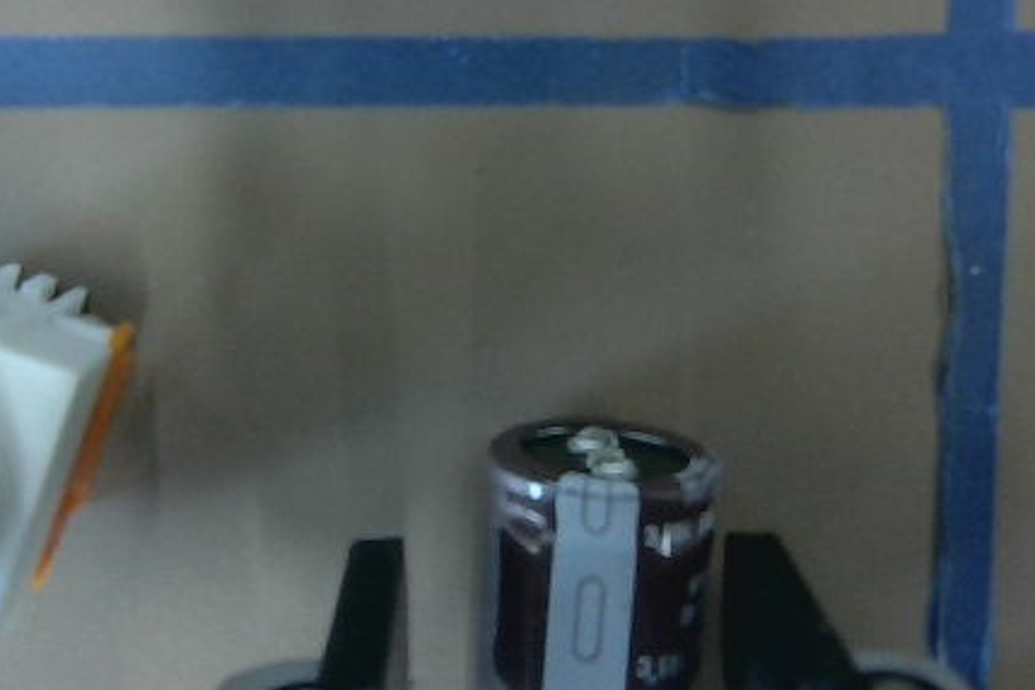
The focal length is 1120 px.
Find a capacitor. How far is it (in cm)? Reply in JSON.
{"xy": [599, 500], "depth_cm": 13.2}
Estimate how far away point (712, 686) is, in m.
0.17
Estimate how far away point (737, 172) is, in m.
0.16
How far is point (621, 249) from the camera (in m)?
0.16
